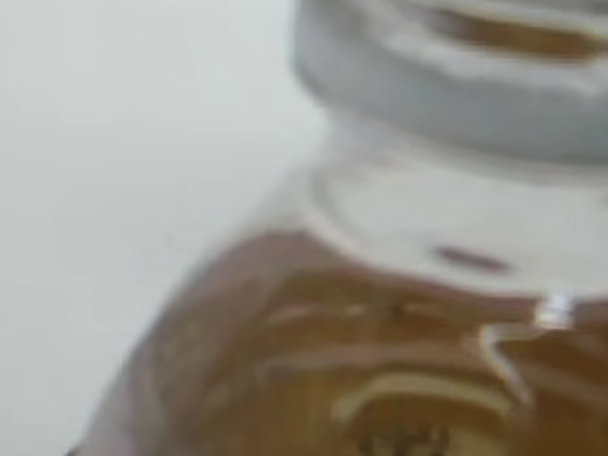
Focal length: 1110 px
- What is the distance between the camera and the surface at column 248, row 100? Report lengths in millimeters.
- 524 mm.
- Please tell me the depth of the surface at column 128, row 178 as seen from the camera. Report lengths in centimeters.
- 45.4 cm.
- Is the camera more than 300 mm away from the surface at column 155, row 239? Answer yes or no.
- Yes.
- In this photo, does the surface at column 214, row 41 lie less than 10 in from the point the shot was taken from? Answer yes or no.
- No.
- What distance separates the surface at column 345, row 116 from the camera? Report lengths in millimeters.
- 511 mm.
